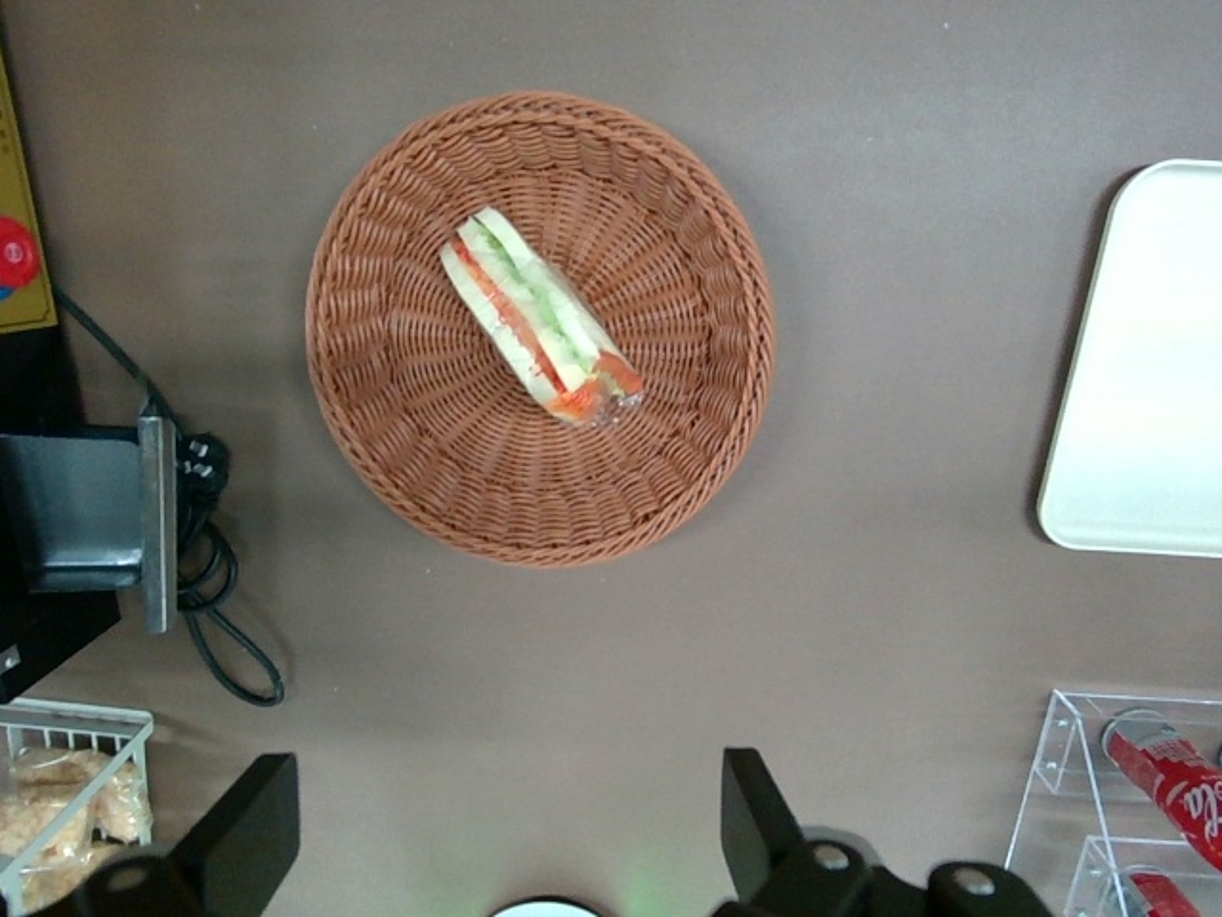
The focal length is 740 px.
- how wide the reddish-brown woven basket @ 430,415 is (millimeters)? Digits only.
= 290
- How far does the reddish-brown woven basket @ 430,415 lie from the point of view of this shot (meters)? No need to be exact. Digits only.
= 0.52
